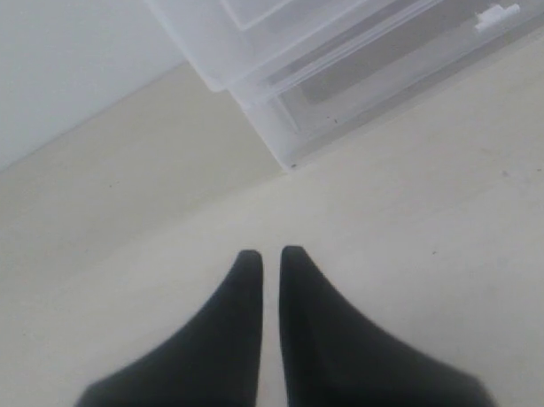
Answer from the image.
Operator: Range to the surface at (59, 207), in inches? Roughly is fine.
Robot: 19 in
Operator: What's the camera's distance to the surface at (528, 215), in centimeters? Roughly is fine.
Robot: 25 cm
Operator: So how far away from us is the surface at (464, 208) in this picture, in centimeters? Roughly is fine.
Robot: 27 cm
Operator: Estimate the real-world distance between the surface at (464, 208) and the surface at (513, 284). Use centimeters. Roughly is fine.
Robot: 5 cm
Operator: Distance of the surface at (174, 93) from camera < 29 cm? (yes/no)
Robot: no
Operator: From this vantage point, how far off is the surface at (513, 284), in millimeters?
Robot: 237 mm
